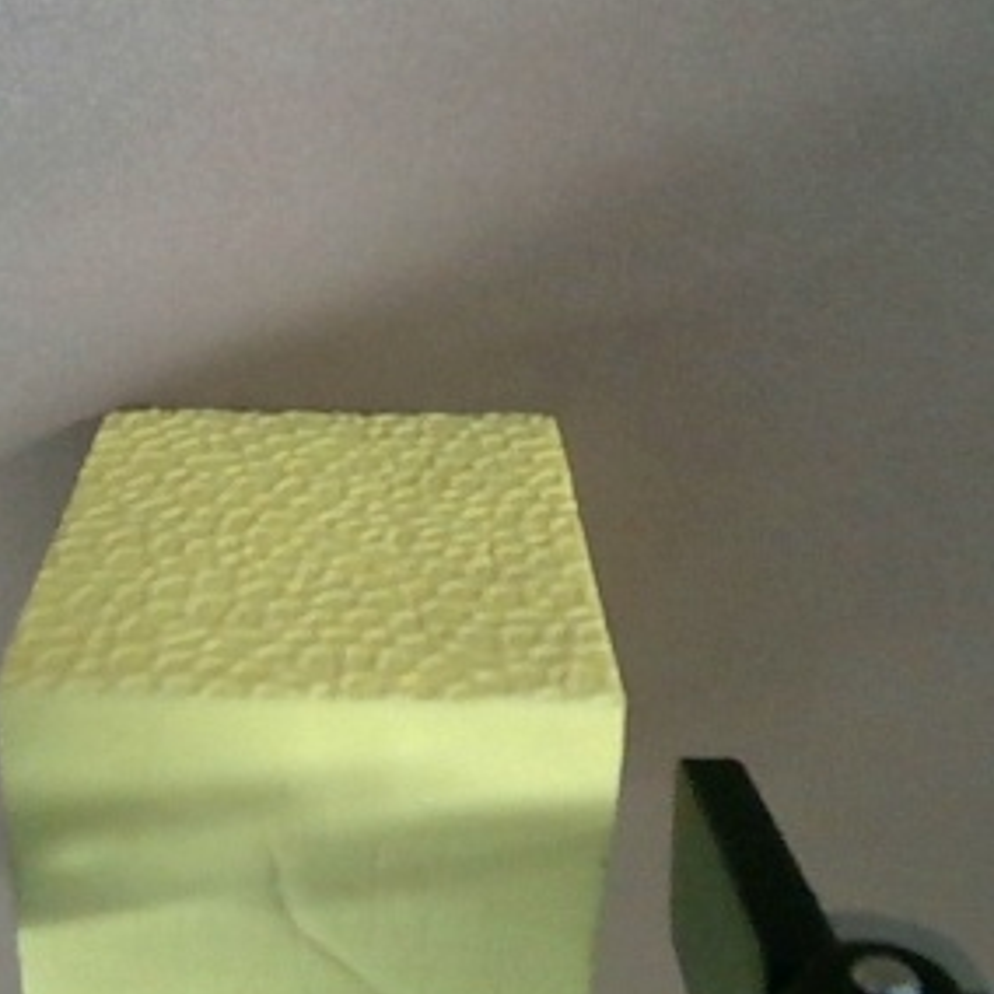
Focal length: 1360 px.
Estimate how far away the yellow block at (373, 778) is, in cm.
13.0
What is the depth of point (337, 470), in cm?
16.6
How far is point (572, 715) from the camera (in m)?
0.127
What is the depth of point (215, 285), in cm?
17.3
